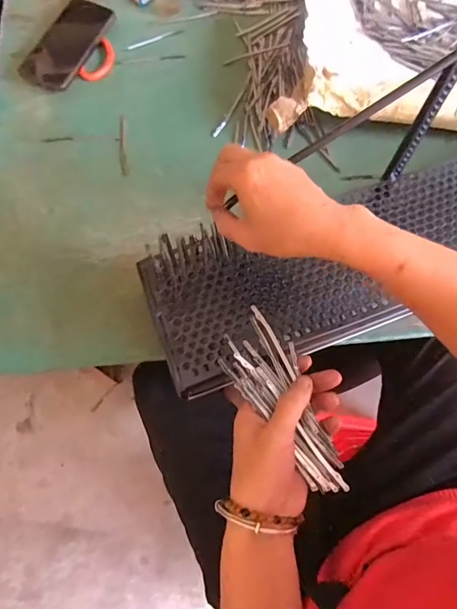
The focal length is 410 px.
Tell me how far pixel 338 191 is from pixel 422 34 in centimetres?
33.2

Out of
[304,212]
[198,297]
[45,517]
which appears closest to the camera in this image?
[304,212]

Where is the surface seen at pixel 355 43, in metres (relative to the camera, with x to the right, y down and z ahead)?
(0.199, -0.407, 0.639)

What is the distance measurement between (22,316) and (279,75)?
49.5 centimetres

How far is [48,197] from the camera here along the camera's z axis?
0.53m

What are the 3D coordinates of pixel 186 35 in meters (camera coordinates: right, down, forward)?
(-0.064, -0.417, 0.642)

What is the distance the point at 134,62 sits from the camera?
630mm

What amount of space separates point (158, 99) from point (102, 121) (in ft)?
0.29

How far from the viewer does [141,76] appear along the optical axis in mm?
621

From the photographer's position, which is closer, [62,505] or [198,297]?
[198,297]

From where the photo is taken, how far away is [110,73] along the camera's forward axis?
24.58 inches

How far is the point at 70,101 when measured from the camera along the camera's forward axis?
599mm

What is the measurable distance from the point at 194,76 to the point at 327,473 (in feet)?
1.86

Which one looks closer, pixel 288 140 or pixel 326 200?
pixel 326 200

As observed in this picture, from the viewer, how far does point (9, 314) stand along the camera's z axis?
0.48 metres

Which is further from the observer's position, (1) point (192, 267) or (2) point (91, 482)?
(2) point (91, 482)

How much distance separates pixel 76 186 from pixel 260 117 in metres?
0.27

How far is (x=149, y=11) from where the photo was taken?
0.66 m

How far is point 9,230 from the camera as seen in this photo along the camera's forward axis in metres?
0.51

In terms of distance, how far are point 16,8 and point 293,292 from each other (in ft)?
2.13

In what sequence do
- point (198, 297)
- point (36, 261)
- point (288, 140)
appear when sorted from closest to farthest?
point (198, 297) → point (36, 261) → point (288, 140)

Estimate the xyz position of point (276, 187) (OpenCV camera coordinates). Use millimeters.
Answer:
(36, -87, 306)

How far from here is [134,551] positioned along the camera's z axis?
93.9 centimetres
